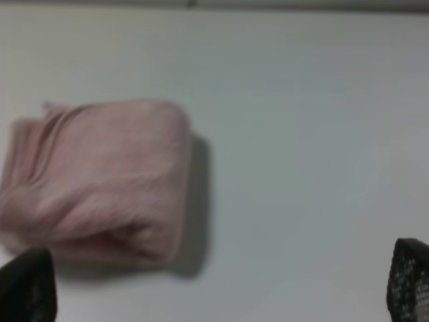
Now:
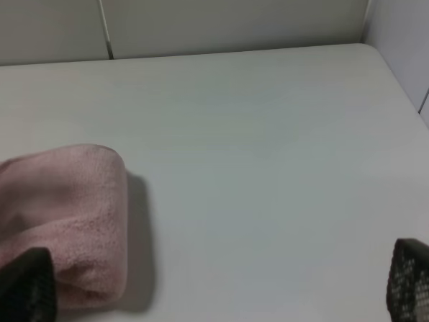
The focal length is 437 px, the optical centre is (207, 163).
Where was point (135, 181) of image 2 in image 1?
[199, 142]
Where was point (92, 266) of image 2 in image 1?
[149, 225]
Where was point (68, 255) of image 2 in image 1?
[128, 212]
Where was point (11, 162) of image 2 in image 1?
[82, 109]
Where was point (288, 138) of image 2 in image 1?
[368, 116]
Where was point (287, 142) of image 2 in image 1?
[365, 120]
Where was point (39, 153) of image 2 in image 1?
[110, 104]
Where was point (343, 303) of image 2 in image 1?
hidden
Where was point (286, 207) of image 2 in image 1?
[354, 192]
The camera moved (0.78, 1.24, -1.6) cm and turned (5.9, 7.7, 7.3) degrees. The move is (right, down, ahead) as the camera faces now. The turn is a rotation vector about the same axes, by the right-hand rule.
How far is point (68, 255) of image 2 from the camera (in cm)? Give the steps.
Match in image 1: (128, 212)
Lens distortion: small
Without the rotation = (128, 212) rotated by (-5.9, -7.7, -7.3) degrees = (74, 275)
Disparity in y = 275 - 255 = 20 px
Pixels from centre = 275 - 163 = 112 px
Depth = (focal length * move down - pixels from centre * move ahead) / disparity = (437 * 1.24 - 112 * (-1.6)) / 20 = (541.88 - (-179.2)) / 20 = 721.08 / 20 = 36.1 cm
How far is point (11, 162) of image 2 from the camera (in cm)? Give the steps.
Match in image 1: (82, 109)
Lens distortion: small
Without the rotation = (82, 109) rotated by (-5.9, -7.7, -7.3) degrees = (13, 174)
Disparity in y = 174 - 162 = 12 px
Pixels from centre = 174 - 163 = 11 px
Depth = (focal length * move down - pixels from centre * move ahead) / disparity = (437 * 1.24 - 11 * (-1.6)) / 12 = (541.88 - (-17.6)) / 12 = 559.48 / 12 = 46.6 cm
